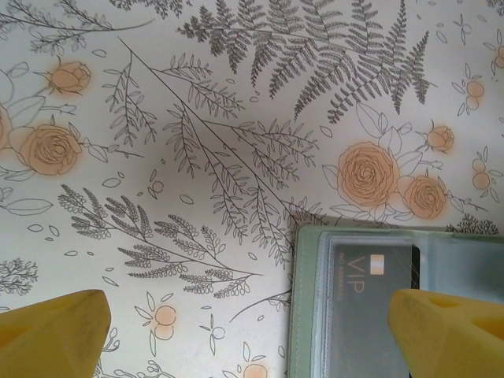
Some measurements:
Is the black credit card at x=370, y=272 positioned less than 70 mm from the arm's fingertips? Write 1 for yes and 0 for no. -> 0
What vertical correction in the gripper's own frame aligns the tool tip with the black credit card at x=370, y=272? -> 47 mm down
